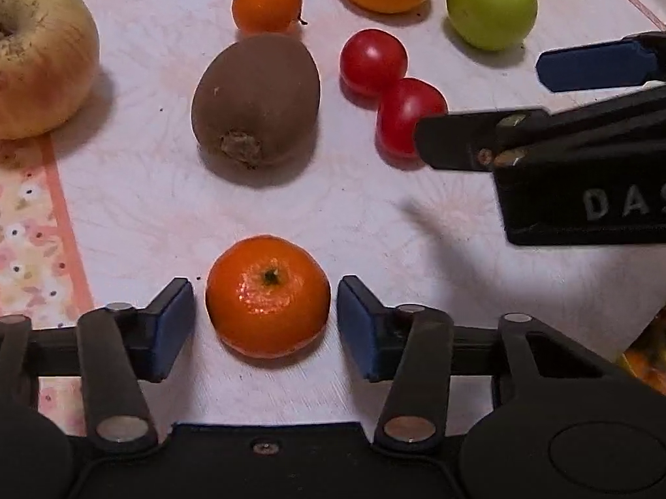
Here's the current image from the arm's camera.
Which side edge of the image, right or left, would the yellow apple located at x=19, y=54 reach if pushed sideways along the longest route out? right
Suppose the brown kiwi was accidentally set down in the yellow apple located at x=19, y=54's spot. To return it, should it go left or right in this view? right
To set a block down between the green apple located at x=490, y=1 and the brown kiwi in the image, which side of the brown kiwi should it go on, left or right? right
Suppose a haze effect is added that grows stronger toward the bottom of the picture; which of the green apple located at x=490, y=1 or the brown kiwi looks hazier? the brown kiwi
